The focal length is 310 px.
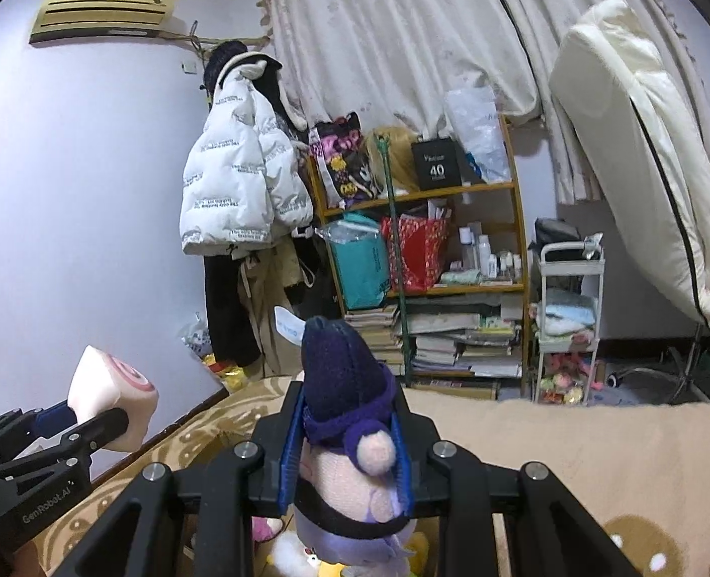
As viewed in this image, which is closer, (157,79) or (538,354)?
(538,354)

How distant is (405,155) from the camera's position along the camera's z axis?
96.9 cm

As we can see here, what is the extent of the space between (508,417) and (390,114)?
1130 millimetres

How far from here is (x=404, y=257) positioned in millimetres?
1025

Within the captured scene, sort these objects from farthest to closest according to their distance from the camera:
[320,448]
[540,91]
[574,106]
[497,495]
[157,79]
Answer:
[157,79] → [540,91] → [574,106] → [320,448] → [497,495]

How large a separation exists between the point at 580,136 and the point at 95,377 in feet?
3.97

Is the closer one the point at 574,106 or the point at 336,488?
the point at 336,488

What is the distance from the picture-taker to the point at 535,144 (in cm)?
94.8

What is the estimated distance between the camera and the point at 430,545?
21.7cm

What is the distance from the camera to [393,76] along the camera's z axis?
1.03 m

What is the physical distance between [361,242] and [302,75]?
2.802ft

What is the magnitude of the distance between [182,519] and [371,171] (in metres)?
1.13

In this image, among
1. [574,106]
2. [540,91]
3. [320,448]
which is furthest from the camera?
[540,91]

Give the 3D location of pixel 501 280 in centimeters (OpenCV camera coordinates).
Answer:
(49.0, -3.1, 96.2)

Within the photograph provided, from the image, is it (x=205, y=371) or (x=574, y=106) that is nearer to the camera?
(x=574, y=106)

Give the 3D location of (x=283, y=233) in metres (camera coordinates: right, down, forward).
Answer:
(-0.250, -0.198, 1.071)

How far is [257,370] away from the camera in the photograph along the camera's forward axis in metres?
1.19

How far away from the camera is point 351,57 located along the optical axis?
3.424 feet

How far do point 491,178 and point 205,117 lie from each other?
1.35 m

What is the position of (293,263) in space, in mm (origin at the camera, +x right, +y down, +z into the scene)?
(-238, -97, 1189)

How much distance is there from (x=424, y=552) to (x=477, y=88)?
1.14m

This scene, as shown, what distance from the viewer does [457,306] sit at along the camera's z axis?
1075mm

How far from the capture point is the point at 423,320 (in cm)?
110.0
